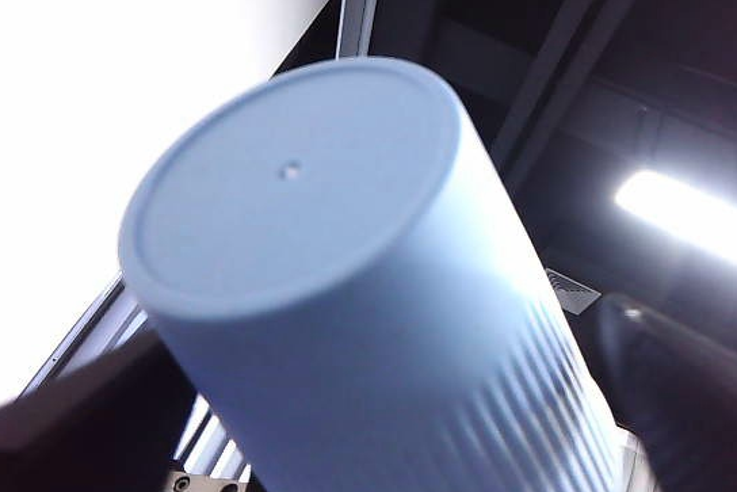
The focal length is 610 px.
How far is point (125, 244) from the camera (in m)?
0.092
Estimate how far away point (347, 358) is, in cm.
8.3
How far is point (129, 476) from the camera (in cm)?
9.1
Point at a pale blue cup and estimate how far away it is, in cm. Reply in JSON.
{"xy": [358, 316], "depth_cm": 8.1}
